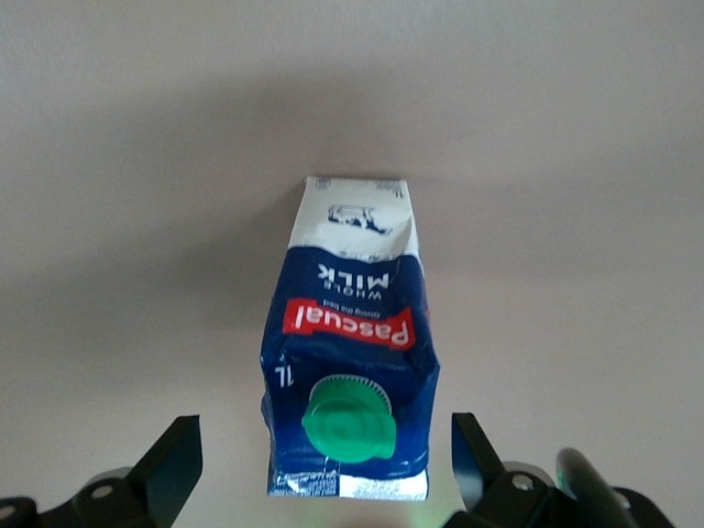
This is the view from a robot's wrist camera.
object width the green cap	3.3 cm
